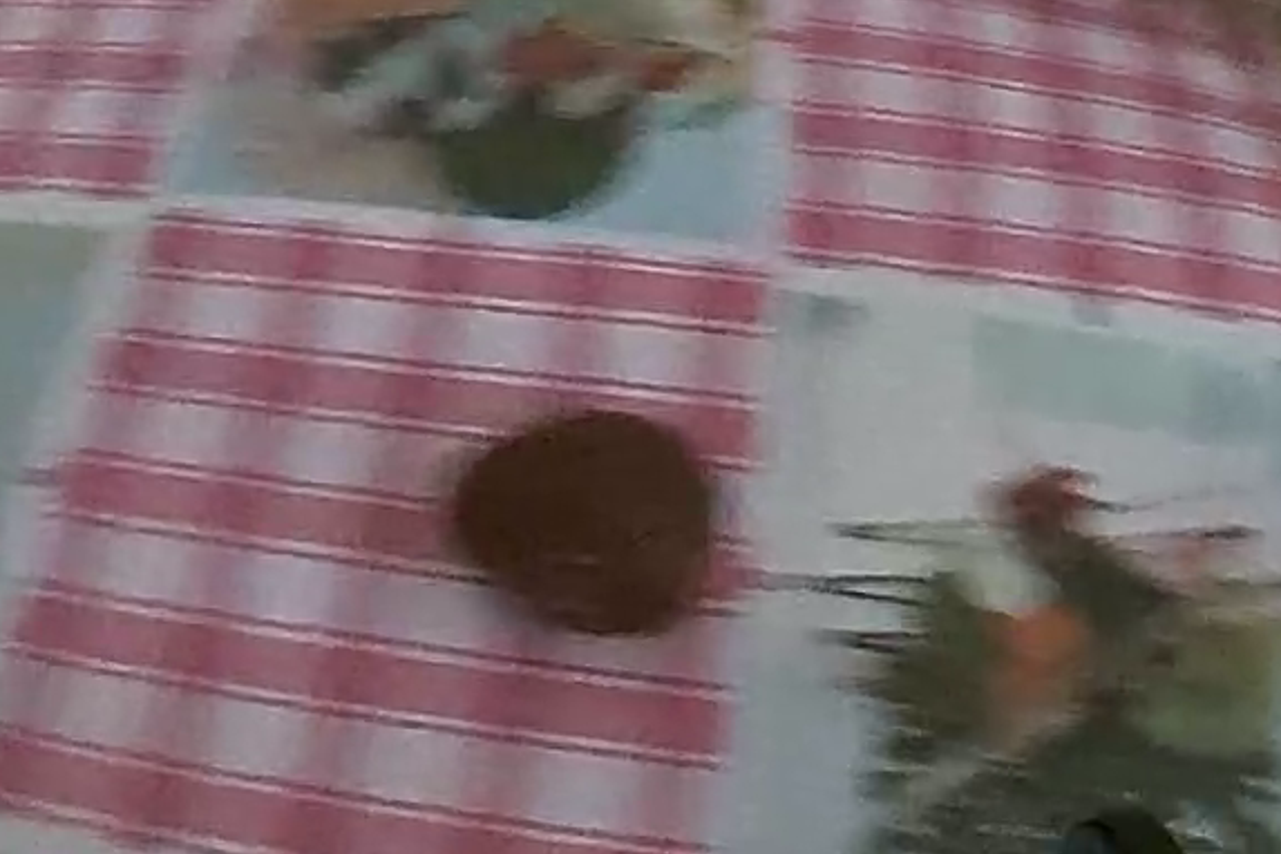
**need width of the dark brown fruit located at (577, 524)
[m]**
The real-world width of the dark brown fruit located at (577, 524) is close to 0.041m.

